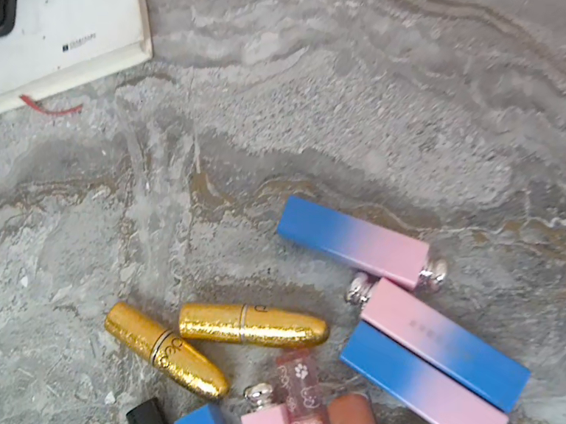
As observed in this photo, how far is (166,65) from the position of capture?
1.007ft

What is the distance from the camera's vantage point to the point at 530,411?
226 mm

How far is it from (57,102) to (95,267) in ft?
0.356

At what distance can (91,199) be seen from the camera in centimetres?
29.5

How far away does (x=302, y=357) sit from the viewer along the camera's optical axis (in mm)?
240

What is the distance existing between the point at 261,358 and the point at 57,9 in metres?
0.241

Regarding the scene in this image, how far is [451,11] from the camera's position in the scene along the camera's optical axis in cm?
28.0

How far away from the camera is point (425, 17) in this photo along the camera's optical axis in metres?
0.283

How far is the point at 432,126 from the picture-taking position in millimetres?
267

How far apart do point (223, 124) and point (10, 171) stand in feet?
0.479

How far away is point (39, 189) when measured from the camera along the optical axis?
11.94 inches

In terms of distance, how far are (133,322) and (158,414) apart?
1.80 inches

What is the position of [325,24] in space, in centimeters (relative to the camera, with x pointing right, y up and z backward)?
(2.2, 10.0, -29.3)

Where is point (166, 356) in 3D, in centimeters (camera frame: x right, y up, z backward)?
(-6.0, -6.9, -24.3)

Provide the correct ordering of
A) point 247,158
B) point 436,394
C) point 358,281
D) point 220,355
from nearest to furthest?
point 436,394
point 358,281
point 220,355
point 247,158

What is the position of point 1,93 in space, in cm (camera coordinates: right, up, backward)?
(-18.1, 7.1, -30.6)

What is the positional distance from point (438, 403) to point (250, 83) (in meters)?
0.188

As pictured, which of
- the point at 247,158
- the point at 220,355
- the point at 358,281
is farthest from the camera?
the point at 247,158

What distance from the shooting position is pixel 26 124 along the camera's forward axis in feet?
1.039

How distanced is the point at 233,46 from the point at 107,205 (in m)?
0.117

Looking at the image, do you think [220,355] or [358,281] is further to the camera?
[220,355]

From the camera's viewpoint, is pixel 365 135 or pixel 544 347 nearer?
pixel 544 347
